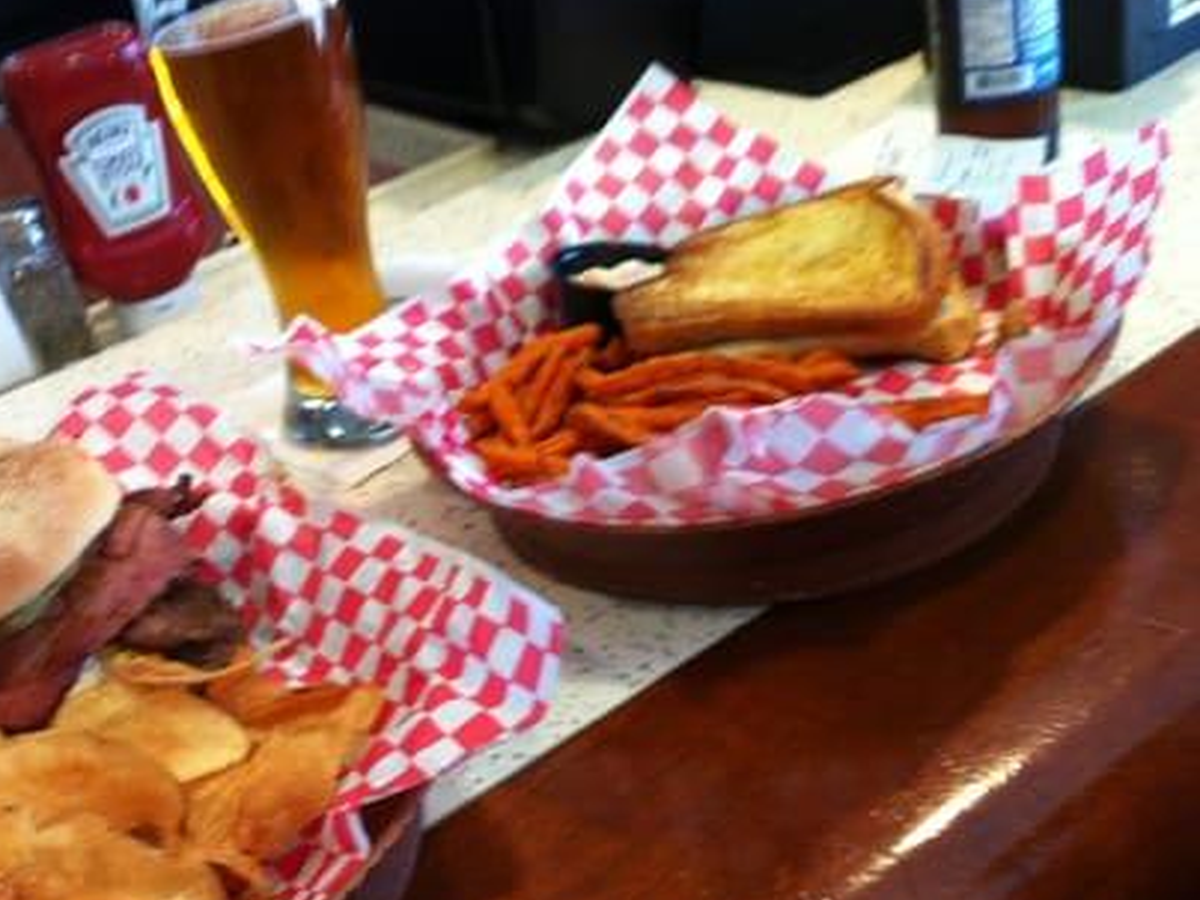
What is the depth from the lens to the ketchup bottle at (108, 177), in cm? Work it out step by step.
Edge pixels: (54, 37), (170, 315)
Real span parallel to the image plane ≈ 24.3 cm
Apparent span = √((170 - 54)² + (315 - 37)²) = 301 px
Focal length ≈ 1530 px
Depth = focal length · real span / apparent span = 1530 · 24.3 / 301 = 123.5 cm
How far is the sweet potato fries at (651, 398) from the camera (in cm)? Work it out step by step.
Edge pixels: (484, 468), (987, 395)
Real span parallel to the image plane ≈ 24.8 cm
Apparent span = √((987 - 484)² + (468 - 395)²) = 508 px
Depth = focal length · real span / apparent span = 1530 · 24.8 / 508 = 74.7 cm
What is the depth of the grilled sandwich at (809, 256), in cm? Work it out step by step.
Edge pixels: (626, 290), (962, 288)
Real span parallel to the image plane ≈ 16.9 cm
Apparent span = √((962 - 626)² + (290 - 288)²) = 336 px
Depth = focal length · real span / apparent span = 1530 · 16.9 / 336 = 77.0 cm
